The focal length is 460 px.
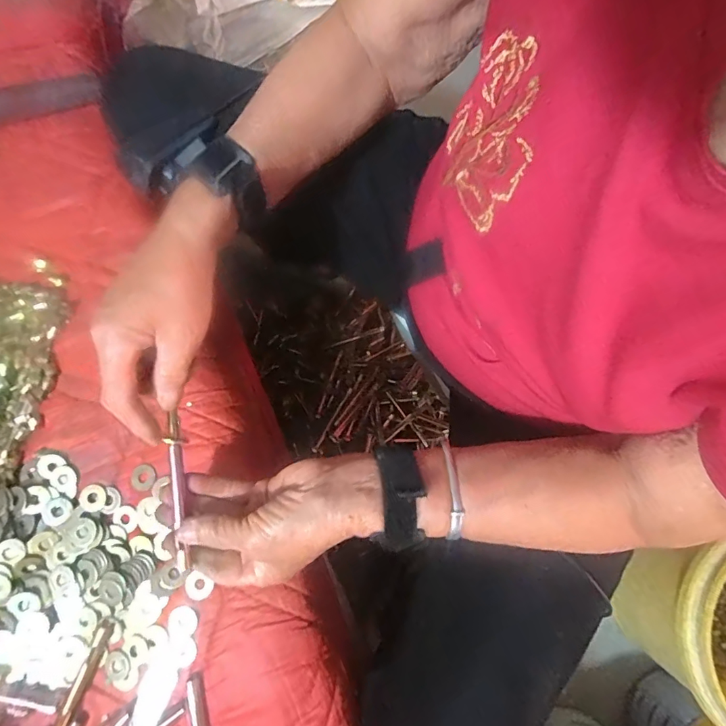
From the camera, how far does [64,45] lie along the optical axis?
46.4cm

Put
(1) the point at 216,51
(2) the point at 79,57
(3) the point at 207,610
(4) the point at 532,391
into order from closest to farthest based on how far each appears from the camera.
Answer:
(4) the point at 532,391 → (3) the point at 207,610 → (2) the point at 79,57 → (1) the point at 216,51

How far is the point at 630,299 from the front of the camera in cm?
21.6

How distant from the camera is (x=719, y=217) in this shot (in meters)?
0.172

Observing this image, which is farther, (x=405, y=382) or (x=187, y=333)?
(x=405, y=382)

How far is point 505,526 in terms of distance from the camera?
302 millimetres

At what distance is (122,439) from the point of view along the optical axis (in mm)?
391

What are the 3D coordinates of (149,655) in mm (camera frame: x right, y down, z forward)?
(-169, 231, 362)

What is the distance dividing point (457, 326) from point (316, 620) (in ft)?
0.868

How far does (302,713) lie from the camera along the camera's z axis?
1.139 feet

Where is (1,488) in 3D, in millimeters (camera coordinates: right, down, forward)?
(-301, 104, 381)

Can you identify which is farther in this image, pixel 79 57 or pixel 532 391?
pixel 79 57

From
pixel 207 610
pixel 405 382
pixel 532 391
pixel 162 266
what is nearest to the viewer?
pixel 162 266

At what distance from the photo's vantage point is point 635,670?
30.79 inches

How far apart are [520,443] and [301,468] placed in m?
0.160

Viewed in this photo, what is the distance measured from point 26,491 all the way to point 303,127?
367 millimetres

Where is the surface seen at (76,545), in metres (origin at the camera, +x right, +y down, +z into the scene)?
(-0.234, 0.149, 0.373)

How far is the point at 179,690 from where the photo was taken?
35.6cm

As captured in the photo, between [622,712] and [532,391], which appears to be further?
[622,712]

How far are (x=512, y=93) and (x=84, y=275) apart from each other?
1.264 feet

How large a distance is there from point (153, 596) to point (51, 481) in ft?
0.427

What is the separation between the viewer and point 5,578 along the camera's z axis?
0.362 meters

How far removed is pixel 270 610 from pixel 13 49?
0.585 metres
